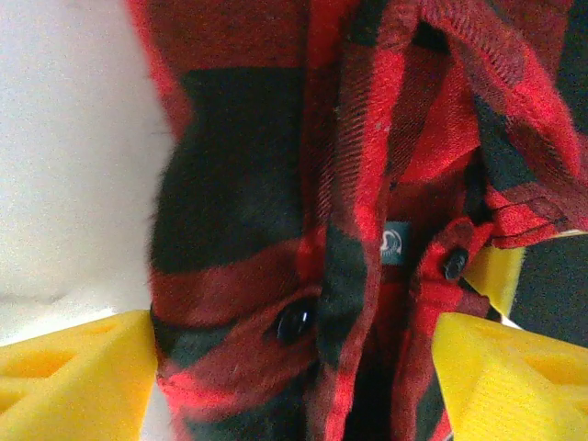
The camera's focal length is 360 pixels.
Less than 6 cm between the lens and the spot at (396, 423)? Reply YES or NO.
NO

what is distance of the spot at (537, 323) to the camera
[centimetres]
Somewhere near 15 cm.

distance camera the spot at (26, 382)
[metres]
Looks like 0.06 m.

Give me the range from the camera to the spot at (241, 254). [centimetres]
Its depth is about 9 cm.

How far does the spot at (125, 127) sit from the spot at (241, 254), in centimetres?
That's roughly 5 cm.

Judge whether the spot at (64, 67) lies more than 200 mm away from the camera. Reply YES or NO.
NO

